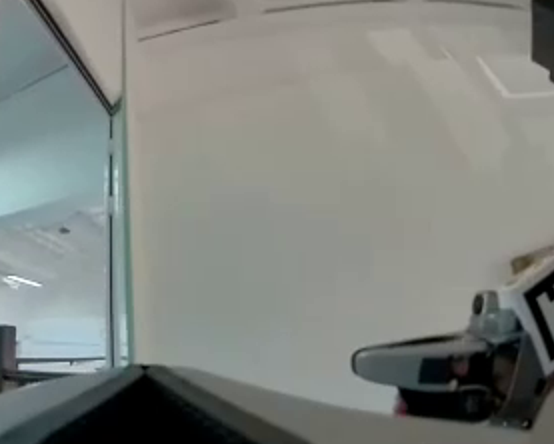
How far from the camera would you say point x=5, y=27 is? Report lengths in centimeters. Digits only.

145.5

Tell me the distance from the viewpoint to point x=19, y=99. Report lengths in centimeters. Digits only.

195.8

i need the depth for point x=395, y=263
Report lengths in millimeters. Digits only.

1475

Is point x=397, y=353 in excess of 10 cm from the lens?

Yes

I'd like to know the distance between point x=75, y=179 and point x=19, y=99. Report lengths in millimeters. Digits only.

1335

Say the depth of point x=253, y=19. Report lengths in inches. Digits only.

86.0

